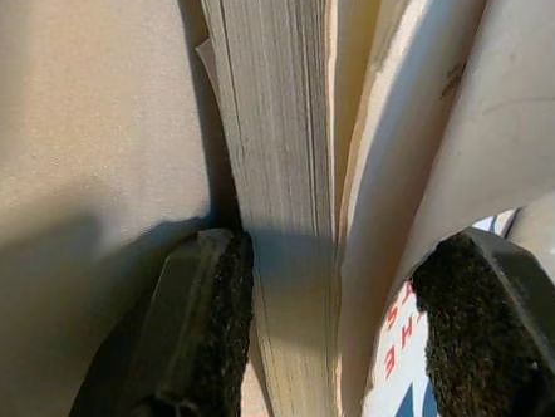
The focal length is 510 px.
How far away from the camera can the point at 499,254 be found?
75mm

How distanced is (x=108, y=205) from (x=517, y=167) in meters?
0.06

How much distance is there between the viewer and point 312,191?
0.09 metres

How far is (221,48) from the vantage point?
8.0cm

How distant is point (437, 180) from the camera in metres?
0.08

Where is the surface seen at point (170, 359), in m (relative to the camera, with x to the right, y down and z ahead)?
(-0.013, 0.019, 0.063)

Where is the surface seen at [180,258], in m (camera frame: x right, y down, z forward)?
(-0.015, 0.008, 0.081)

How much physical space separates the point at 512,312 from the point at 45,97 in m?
0.07

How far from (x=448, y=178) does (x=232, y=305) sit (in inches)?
1.54

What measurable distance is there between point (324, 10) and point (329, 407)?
8.3 centimetres

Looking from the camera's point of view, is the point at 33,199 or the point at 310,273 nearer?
the point at 33,199

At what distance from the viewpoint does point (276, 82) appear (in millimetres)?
80

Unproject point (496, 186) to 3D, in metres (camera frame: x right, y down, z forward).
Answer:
(0.034, -0.003, 0.079)

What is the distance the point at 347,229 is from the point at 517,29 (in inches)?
1.71

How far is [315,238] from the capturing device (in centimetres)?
8.8

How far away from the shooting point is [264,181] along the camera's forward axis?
0.09 metres

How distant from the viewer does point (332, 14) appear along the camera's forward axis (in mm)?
73

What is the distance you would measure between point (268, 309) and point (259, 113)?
39mm

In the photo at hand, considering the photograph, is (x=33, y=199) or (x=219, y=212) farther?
(x=219, y=212)

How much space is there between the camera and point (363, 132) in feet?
0.27
